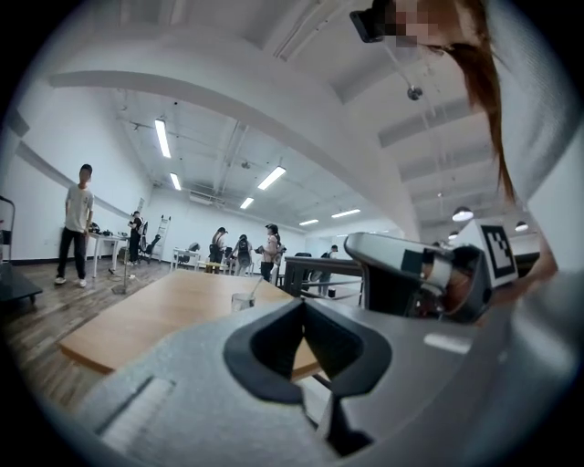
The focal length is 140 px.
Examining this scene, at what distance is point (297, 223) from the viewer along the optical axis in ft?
19.89

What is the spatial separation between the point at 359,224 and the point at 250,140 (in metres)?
4.69

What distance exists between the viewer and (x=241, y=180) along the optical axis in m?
4.05

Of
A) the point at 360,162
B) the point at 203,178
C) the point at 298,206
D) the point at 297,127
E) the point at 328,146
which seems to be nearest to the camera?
the point at 297,127

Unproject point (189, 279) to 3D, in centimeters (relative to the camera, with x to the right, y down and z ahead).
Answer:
(-67.9, 30.6, 74.5)

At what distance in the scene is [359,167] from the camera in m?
1.59

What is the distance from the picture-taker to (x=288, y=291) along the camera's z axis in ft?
3.14

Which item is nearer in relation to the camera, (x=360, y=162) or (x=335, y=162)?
(x=335, y=162)

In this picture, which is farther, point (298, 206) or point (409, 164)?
point (298, 206)

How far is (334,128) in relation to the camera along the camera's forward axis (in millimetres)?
1342

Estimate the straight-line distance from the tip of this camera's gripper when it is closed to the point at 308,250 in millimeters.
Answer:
5358

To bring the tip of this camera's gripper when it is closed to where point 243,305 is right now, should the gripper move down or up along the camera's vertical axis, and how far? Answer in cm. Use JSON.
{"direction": "down", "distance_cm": 14.9}

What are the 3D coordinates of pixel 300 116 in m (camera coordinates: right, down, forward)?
(0.064, -1.091, 1.062)

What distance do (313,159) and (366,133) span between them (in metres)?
1.56

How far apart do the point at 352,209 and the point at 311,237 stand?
1945 millimetres

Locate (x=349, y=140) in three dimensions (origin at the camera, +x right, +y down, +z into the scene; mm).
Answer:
(706, -1177, 1503)

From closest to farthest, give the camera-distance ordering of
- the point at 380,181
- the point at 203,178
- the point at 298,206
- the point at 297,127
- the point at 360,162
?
1. the point at 297,127
2. the point at 360,162
3. the point at 380,181
4. the point at 203,178
5. the point at 298,206

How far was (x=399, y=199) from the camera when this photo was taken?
275.5 cm

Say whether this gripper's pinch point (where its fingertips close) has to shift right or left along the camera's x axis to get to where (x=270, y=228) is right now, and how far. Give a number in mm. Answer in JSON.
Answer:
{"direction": "left", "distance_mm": 409}

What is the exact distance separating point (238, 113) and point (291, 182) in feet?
10.34

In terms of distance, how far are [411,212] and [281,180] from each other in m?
4.25

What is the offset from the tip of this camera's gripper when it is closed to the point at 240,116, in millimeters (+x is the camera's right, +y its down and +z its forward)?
(-438, -995, 764)

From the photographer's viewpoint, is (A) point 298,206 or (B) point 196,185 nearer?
(B) point 196,185

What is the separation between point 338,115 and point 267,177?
181.6 centimetres

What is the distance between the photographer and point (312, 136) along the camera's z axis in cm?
113.2

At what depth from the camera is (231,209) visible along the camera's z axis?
4772mm

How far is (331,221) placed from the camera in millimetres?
5603
